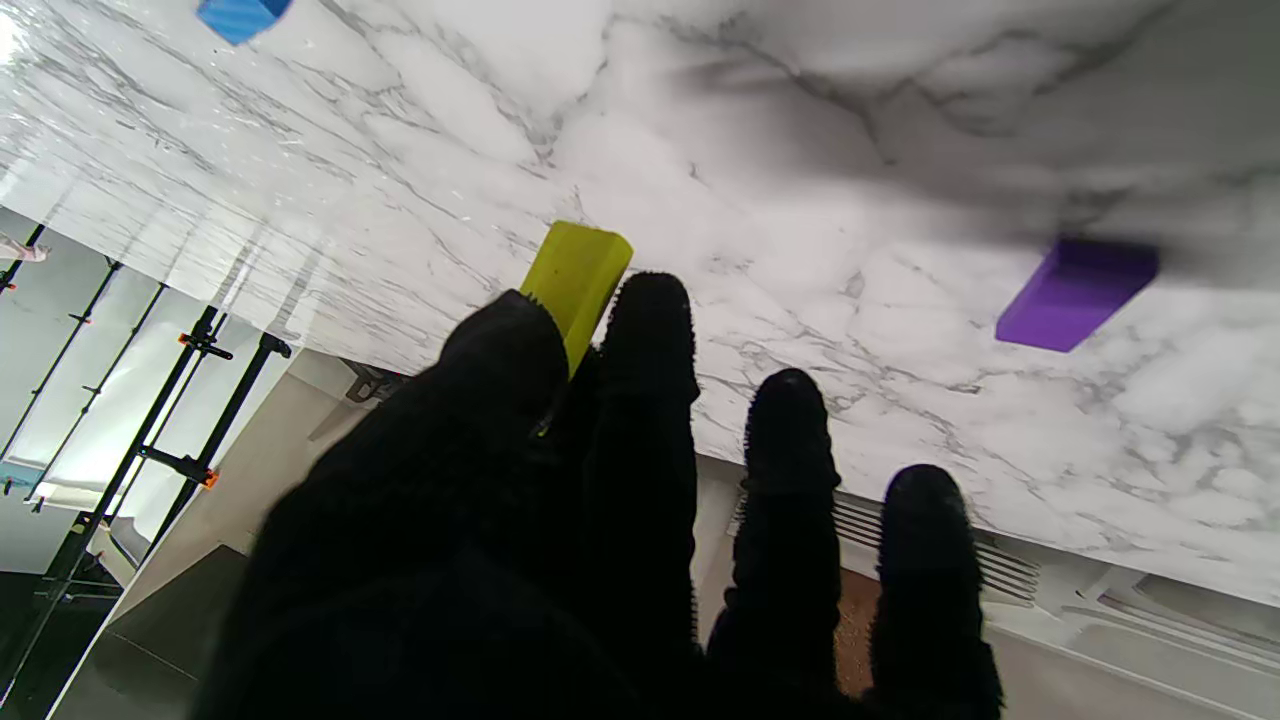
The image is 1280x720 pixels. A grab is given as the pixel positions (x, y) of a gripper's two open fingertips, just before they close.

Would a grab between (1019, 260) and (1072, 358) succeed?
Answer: No

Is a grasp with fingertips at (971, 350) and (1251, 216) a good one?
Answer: Yes

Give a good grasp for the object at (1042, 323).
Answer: [[976, 283], [1161, 315]]

